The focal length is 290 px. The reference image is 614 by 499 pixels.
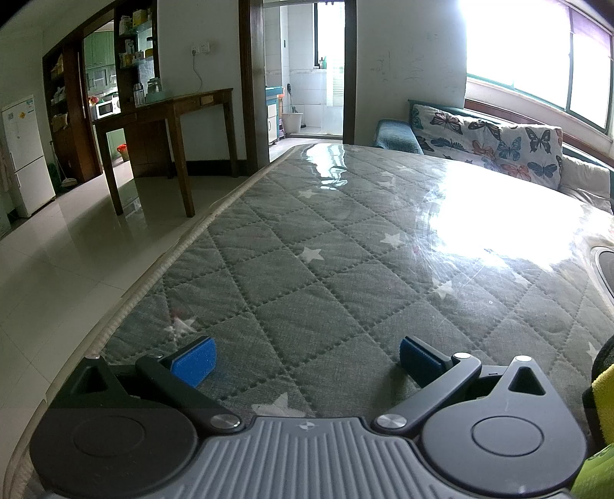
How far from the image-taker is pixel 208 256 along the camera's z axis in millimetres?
229

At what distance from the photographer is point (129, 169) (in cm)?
289.5

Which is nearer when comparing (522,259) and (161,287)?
(161,287)

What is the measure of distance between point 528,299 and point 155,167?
291.8 cm

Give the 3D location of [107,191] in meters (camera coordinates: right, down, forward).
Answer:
(-2.065, -0.803, 2.317)

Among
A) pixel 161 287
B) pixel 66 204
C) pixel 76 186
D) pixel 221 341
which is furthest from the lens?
pixel 76 186

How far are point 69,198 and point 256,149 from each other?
7.742ft

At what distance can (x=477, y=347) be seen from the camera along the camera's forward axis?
0.152 m

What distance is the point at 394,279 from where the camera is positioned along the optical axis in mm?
206

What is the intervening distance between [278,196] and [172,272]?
16.0cm

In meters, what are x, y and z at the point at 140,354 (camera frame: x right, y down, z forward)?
(-0.103, 0.052, 0.148)

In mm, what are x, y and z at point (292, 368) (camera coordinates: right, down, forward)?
(-9, 52, 147)

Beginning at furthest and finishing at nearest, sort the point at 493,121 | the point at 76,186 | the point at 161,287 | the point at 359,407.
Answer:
the point at 76,186, the point at 493,121, the point at 161,287, the point at 359,407

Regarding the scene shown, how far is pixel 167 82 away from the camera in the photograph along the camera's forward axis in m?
1.834

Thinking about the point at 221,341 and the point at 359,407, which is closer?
the point at 359,407

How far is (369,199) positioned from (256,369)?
238 millimetres

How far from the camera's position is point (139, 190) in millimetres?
2244

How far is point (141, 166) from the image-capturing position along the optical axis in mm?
2405

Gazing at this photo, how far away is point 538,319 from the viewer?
0.165 metres

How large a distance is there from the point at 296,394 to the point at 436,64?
6.869 ft

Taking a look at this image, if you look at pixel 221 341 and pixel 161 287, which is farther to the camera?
pixel 161 287

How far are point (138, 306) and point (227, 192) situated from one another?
196.8 cm

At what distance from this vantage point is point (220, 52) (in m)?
1.642
